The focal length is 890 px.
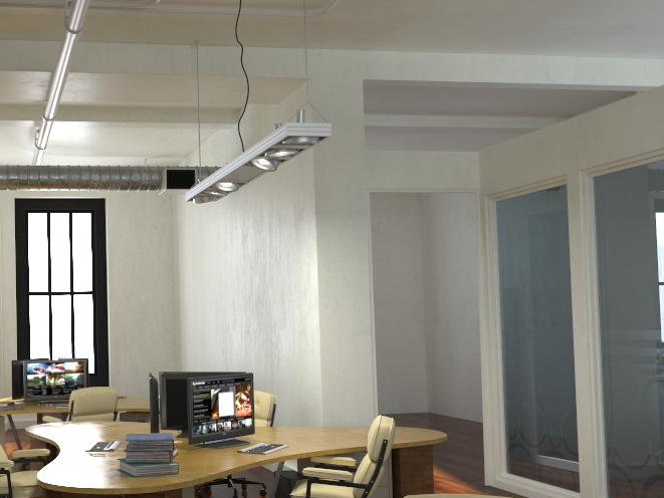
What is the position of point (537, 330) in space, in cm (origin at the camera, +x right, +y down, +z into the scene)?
(187, 78, 894)

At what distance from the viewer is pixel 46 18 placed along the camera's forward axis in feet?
25.0

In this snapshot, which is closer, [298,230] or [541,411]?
[541,411]

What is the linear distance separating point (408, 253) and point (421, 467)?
9833 millimetres

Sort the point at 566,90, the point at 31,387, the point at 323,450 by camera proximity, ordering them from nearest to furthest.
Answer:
the point at 323,450
the point at 31,387
the point at 566,90

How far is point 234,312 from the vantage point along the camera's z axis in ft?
38.7

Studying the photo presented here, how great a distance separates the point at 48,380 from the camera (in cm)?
1071

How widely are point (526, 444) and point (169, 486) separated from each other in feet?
15.6

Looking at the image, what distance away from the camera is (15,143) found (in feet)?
41.1

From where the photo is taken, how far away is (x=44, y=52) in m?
8.18

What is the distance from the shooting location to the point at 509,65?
9.98 m

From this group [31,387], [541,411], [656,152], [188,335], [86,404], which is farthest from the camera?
[188,335]

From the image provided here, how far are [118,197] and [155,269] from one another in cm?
142

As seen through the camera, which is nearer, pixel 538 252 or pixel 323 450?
pixel 323 450

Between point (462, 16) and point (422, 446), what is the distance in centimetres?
390

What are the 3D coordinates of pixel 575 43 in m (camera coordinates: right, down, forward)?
(2.36, -2.05, 9.80)

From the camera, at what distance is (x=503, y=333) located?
9464 mm

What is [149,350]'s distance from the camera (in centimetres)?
1514

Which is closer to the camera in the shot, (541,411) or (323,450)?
(323,450)

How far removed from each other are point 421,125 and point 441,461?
14.6 ft

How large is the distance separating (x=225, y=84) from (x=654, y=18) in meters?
4.00

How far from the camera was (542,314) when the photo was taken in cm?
888

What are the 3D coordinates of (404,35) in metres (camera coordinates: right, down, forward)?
(0.66, -2.05, 9.04)
